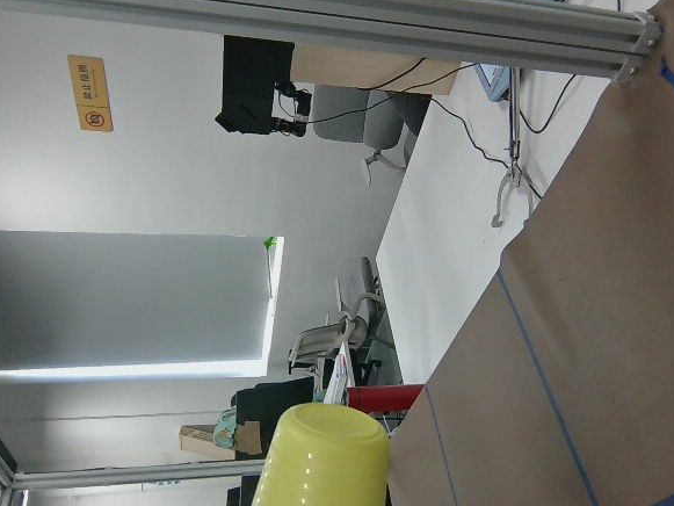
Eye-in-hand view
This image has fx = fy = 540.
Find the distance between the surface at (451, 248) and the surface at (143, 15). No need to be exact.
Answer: 95 cm
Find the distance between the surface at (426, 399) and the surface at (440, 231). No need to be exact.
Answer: 43 cm
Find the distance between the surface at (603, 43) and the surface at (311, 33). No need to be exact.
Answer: 30 cm
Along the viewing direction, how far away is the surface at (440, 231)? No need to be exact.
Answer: 136 cm
